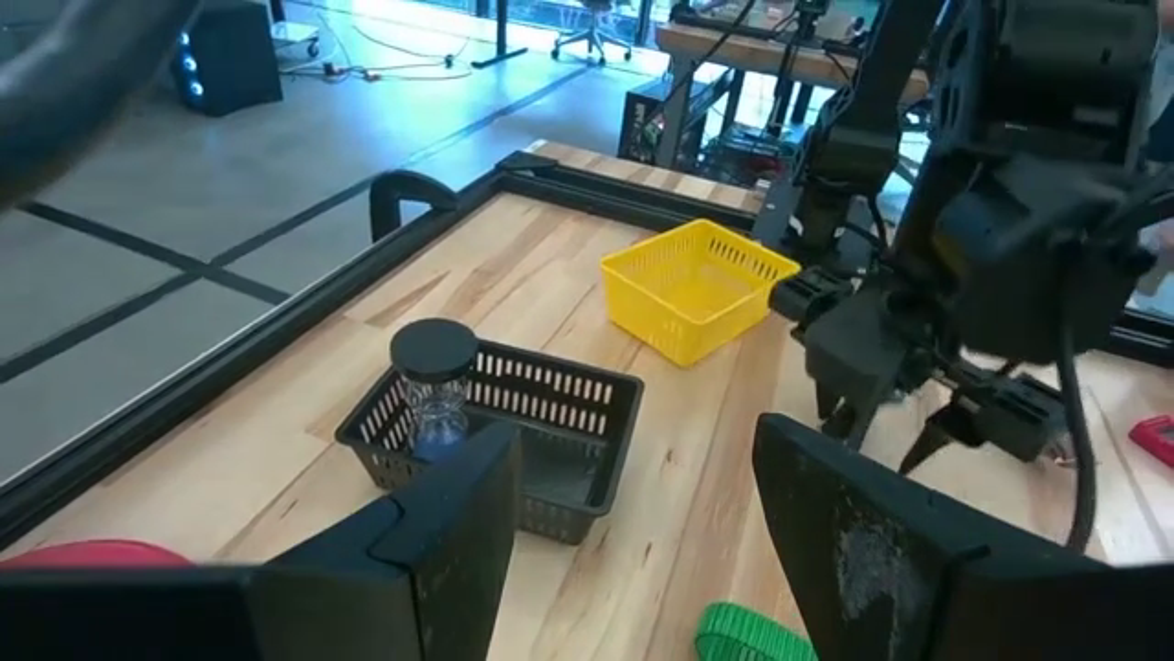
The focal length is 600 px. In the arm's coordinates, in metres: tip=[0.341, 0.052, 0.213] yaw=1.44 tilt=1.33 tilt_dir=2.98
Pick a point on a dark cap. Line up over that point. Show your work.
Dark cap: pixel (433, 342)
Where the gripper would land: below the image
Offset right in the image ≈ -0.083 m
Offset up in the image ≈ 0.182 m
Image right, in the arm's axes = (cos(yaw), sin(yaw)) = (cos(1.44), sin(1.44)) = (0.130, 0.991)
Image up, in the arm's axes = (-sin(yaw), cos(yaw)) = (-0.991, 0.130)
Move = offset right × image right + offset up × image up = -0.083 × (0.130, 0.991) + 0.182 × (-0.991, 0.130) = (-0.191, -0.059) m
Goal = tip + move = (0.341, 0.052) + (-0.191, -0.059) = (0.150, -0.007) m
Length of the move = √((-0.191)² + (-0.059)²) = 0.200 m
Lined up before moving (within 0.02 m)? 0.200 ≥ 0.02, so no
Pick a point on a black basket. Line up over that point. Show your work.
Black basket: pixel (569, 401)
Where the gripper would land: below the image
Offset right in the image ≈ -0.007 m
Offset up in the image ≈ 0.227 m
Image right, in the arm's axes = (cos(yaw), sin(yaw)) = (cos(1.44), sin(1.44)) = (0.130, 0.991)
Image up, in the arm's axes = (-sin(yaw), cos(yaw)) = (-0.991, 0.130)
Move = offset right × image right + offset up × image up = -0.007 × (0.130, 0.991) + 0.227 × (-0.991, 0.130) = (-0.226, 0.023) m
Goal = tip + move = (0.341, 0.052) + (-0.226, 0.023) = (0.115, 0.075) m
Length of the move = √((-0.226)² + 0.023²) = 0.227 m
Lined up before moving (within 0.02 m)? 0.227 ≥ 0.02, so no
